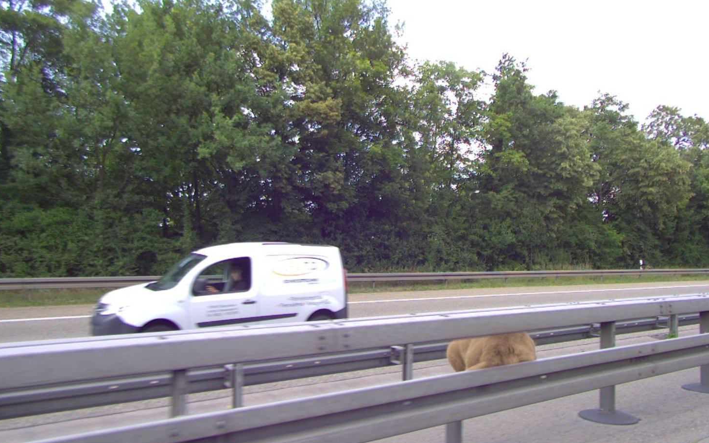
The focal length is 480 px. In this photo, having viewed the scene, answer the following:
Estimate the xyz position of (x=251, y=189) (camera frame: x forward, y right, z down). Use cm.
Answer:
(1925, -415, -122)

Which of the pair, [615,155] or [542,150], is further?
[615,155]

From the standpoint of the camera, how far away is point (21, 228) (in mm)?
15390

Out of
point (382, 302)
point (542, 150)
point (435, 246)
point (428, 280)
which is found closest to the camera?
point (382, 302)

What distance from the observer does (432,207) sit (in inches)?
1281

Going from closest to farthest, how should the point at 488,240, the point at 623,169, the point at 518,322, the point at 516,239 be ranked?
the point at 518,322 < the point at 488,240 < the point at 516,239 < the point at 623,169

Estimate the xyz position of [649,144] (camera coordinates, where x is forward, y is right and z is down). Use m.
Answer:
(33.86, 20.24, -5.07)

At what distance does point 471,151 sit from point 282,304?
23.8 m

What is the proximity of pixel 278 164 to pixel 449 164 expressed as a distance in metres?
17.2

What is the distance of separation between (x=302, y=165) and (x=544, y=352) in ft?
48.7

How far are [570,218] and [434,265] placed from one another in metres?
14.1

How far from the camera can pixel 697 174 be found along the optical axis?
38.8m

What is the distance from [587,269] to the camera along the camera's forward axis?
27796 mm

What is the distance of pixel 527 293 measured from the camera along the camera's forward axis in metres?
18.5

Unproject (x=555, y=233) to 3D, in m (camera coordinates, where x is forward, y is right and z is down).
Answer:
(30.13, 12.46, 0.75)

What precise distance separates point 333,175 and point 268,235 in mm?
4008

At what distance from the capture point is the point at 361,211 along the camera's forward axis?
25730 millimetres

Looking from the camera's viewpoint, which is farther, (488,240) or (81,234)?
(488,240)

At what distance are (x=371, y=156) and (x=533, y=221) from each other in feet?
40.4

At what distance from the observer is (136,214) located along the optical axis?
17.2m

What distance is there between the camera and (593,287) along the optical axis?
21684mm

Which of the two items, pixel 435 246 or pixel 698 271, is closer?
pixel 435 246

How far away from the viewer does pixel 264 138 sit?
15946 millimetres
